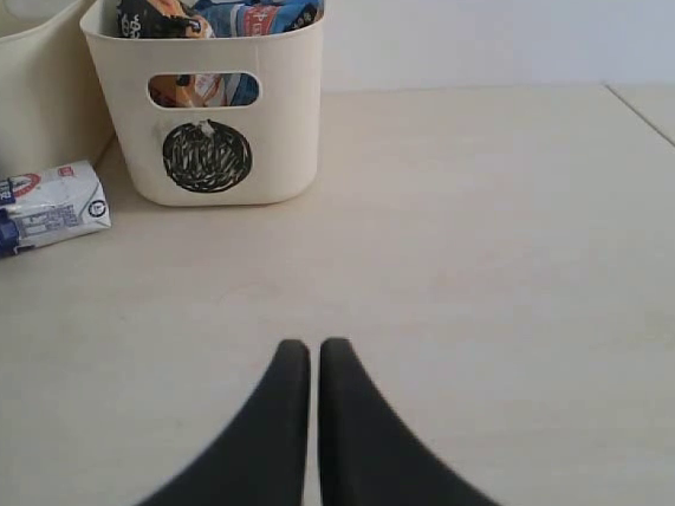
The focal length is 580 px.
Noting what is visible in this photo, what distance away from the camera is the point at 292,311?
1.252 ft

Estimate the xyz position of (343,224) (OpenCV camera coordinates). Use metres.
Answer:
(0.005, -0.023, 0.458)

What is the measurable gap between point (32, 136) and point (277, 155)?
7.23 inches

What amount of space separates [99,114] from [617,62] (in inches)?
21.43

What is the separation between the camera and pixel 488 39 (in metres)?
0.62

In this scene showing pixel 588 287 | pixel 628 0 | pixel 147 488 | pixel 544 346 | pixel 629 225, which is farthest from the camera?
pixel 628 0

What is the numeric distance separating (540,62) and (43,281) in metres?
0.54

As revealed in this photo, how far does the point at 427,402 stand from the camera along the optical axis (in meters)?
0.33

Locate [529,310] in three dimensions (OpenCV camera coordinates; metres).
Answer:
(0.123, 0.037, 0.382)

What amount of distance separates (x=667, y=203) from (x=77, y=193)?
1.496 ft

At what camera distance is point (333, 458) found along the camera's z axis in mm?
82

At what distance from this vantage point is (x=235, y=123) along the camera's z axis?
418 millimetres

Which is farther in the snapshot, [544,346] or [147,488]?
[544,346]

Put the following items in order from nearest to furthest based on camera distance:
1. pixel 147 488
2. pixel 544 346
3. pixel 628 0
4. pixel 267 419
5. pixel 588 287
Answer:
pixel 267 419 → pixel 147 488 → pixel 544 346 → pixel 588 287 → pixel 628 0

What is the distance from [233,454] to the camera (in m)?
0.08

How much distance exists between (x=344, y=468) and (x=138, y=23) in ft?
1.47

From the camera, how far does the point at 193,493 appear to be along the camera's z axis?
0.07 m

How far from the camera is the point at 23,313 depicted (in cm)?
38.1

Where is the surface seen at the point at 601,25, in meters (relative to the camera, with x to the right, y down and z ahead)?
(0.278, -0.241, 0.617)

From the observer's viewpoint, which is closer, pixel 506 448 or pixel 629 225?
pixel 506 448

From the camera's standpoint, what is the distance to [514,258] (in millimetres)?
423

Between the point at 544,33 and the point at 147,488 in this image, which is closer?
the point at 147,488
